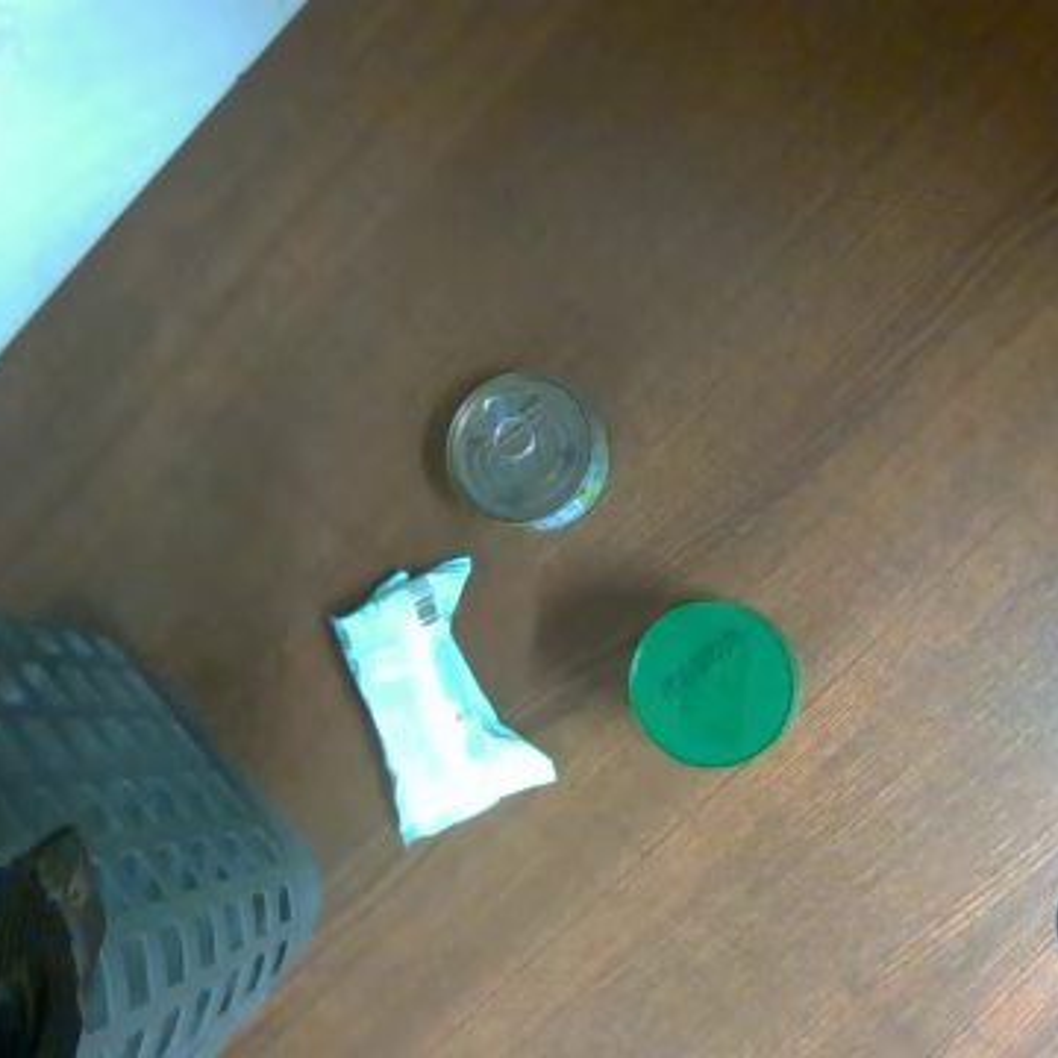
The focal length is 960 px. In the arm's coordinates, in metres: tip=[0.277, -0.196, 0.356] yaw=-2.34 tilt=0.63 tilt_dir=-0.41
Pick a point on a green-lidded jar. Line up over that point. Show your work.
Green-lidded jar: pixel (715, 686)
Spot straight below the gripper: (772, 730)
Gap right in the picture ≈ -0.022 m
Gap up in the picture ≈ 0.017 m
Picture right, in the arm's axes = (cos(yaw), sin(yaw)) = (cos(-2.34), sin(-2.34)) = (-0.696, -0.718)
Picture up, in the arm's axes = (-sin(yaw), cos(yaw)) = (0.718, -0.696)
Move = gap right × picture right + gap up × picture up = -0.022 × (-0.696, -0.718) + 0.017 × (0.718, -0.696) = (0.028, 0.004) m
New position = tip + move = (0.277, -0.196) + (0.028, 0.004) = (0.305, -0.192) m
Distance to move = √(0.028² + 0.004²) = 0.028 m
Already lined up (within 0.02 m)? 0.028 ≥ 0.02, so no
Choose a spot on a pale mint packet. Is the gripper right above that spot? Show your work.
Pale mint packet: pixel (459, 762)
Spot straight below the gripper: (772, 730)
Gap right in the picture ≈ -0.150 m
Gap up in the picture ≈ -0.020 m
Picture right, in the arm's axes = (cos(yaw), sin(yaw)) = (cos(-2.34), sin(-2.34)) = (-0.696, -0.718)
Picture up, in the arm's axes = (-sin(yaw), cos(yaw)) = (0.718, -0.696)
Move = gap right × picture right + gap up × picture up = -0.150 × (-0.696, -0.718) + (-0.020) × (0.718, -0.696) = (0.090, 0.122) m
New position = tip + move = (0.277, -0.196) + (0.090, 0.122) = (0.367, -0.074) m
Distance to move = √(0.090² + 0.122²) = 0.152 m
Lined up (within 0.02 m)? 0.152 ≥ 0.02, so no
